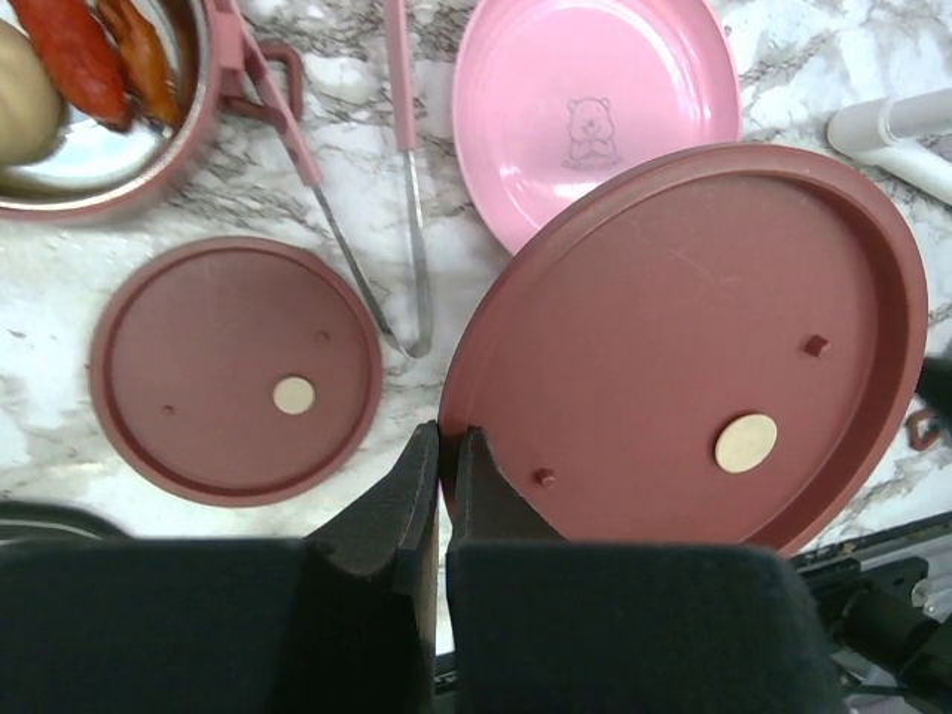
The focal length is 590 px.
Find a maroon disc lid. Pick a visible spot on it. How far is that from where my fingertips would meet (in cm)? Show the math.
Where the fingertips would meet: pixel (454, 438), depth: about 14.9 cm
Maroon disc lid: pixel (235, 375), depth: about 31.4 cm
Ahead = object depth - fingertip depth = 31.4 - 14.9 = 16.5 cm
Right of the fingertips: about -12.6 cm
Down from the fingertips: about -1.3 cm
Total distance = sqrt(ahead^2 + right^2 + down^2) = sqrt(16.5^2 + (-12.6)^2 + (-1.3)^2) = 20.8 cm
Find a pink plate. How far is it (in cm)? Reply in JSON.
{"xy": [576, 89], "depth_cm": 35.7}
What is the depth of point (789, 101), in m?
0.424
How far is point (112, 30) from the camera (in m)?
0.256
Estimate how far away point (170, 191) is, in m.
0.291
